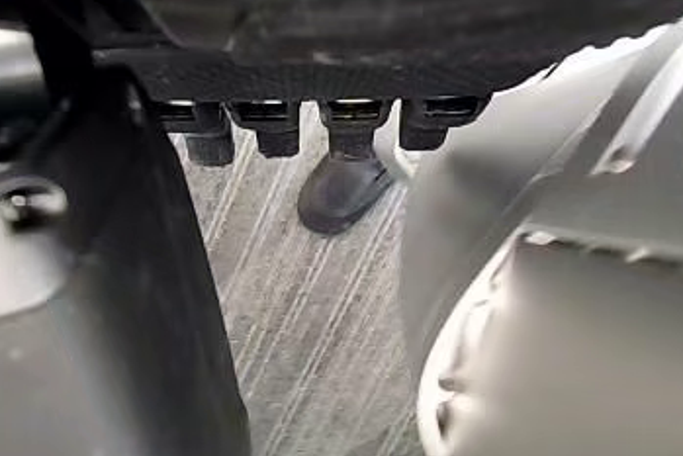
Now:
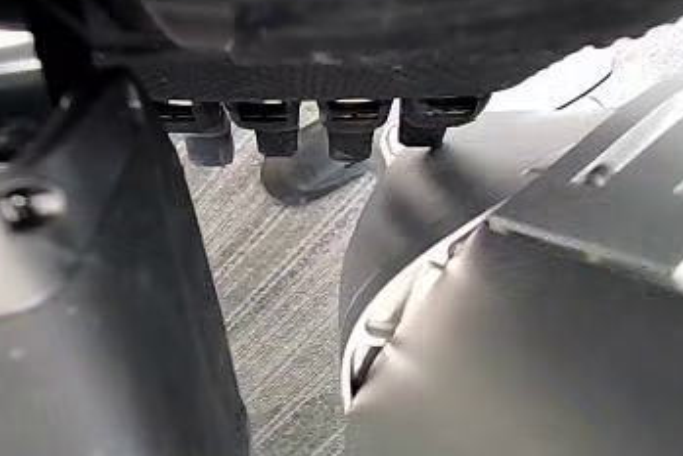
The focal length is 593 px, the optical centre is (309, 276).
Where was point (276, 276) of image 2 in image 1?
[344, 306]
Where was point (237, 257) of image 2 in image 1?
[301, 300]
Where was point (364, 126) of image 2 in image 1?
on the gripper
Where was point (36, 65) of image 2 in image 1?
on the gripper
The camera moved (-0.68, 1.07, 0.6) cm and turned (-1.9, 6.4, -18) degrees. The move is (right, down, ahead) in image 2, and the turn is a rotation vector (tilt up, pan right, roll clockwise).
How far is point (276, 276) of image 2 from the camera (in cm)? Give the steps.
In image 1: (344, 306)
Lens distortion: small
Corrected for the turn = (344, 306) rotated by (1.9, -6.4, 18) degrees = (271, 286)
Shift in y = 286 - 276 = 10 px
Pixels from centre = 286 - 276 = 10 px
Depth = (focal length · move down - pixels from centre · move ahead) / shift = (593 · 1.07 - 10 · 0.6) / 10 = (634.51 - 6) / 10 = 628.51 / 10 = 62.9 cm
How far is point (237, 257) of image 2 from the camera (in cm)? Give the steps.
In image 1: (301, 300)
Lens distortion: small
Corrected for the turn = (301, 300) rotated by (1.9, -6.4, 18) degrees = (231, 267)
Shift in y = 267 - 257 = 10 px
Pixels from centre = 267 - 276 = -9 px
Depth = (focal length · move down - pixels from centre · move ahead) / shift = (593 · 1.07 - (-9) · 0.6) / 10 = (634.51 - (-5.4)) / 10 = 639.91 / 10 = 64.0 cm
